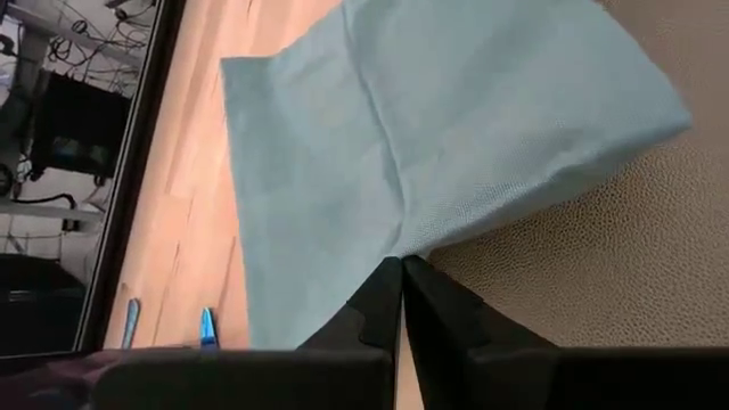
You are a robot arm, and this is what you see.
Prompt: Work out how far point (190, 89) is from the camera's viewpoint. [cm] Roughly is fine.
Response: Roughly 36 centimetres from the viewpoint.

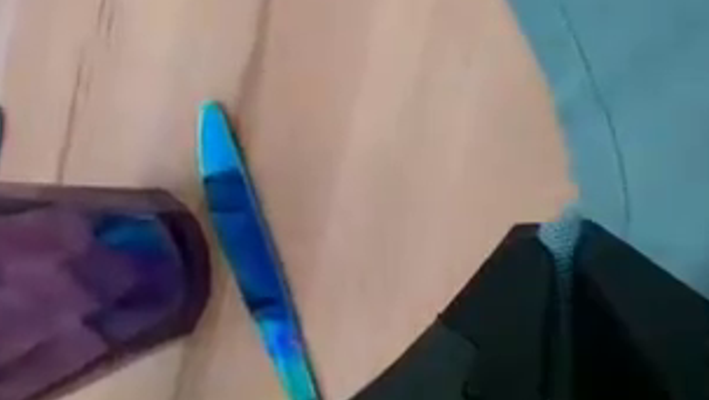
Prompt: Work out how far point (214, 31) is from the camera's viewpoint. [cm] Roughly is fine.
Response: Roughly 29 centimetres from the viewpoint.

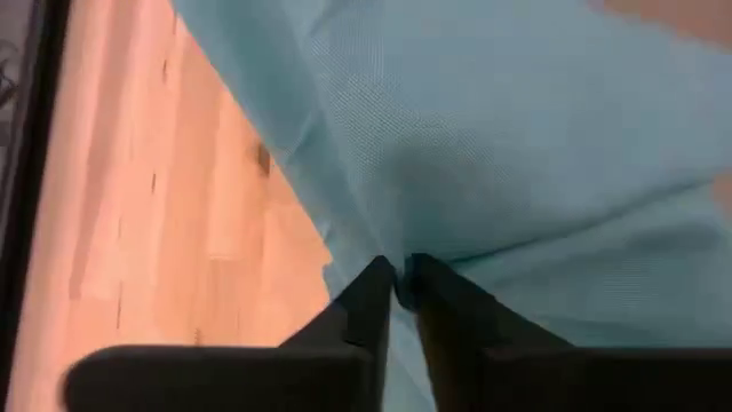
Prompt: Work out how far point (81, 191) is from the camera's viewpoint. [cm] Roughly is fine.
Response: Roughly 30 centimetres from the viewpoint.

